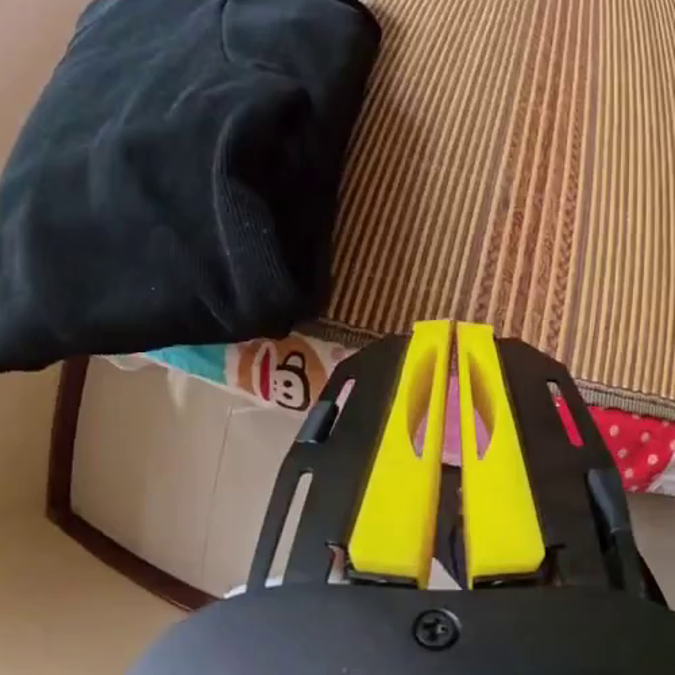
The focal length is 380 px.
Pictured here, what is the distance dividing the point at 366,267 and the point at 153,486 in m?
1.37

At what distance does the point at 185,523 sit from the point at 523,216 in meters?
1.45

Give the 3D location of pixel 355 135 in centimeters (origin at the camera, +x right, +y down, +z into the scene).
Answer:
(0.9, -21.2, 37.6)

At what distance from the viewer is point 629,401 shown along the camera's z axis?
0.27m

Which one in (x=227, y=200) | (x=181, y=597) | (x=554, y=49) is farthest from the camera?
(x=181, y=597)

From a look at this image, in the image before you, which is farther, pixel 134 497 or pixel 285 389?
pixel 134 497

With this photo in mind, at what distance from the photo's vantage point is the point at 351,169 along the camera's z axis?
14.57 inches

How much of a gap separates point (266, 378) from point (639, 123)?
20.04 inches

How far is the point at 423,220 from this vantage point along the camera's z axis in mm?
345

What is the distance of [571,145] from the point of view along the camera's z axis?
32.6 centimetres

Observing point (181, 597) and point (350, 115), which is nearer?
point (350, 115)

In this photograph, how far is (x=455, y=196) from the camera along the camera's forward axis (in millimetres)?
343

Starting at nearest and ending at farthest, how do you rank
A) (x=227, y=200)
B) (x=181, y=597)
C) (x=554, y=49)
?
1. (x=227, y=200)
2. (x=554, y=49)
3. (x=181, y=597)

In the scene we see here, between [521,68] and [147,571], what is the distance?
6.065 ft

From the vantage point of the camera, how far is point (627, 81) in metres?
0.32

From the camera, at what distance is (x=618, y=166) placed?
1.015ft

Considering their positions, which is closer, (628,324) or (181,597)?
(628,324)

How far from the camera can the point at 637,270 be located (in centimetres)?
28.8

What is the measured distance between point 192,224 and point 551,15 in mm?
538

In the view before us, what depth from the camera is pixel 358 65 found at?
33.0 centimetres

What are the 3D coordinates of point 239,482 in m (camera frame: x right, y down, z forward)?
(-0.345, 0.475, 1.246)

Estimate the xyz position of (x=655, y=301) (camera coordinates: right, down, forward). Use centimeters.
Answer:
(30.1, -3.5, 27.8)

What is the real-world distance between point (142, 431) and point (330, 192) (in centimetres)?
134.0
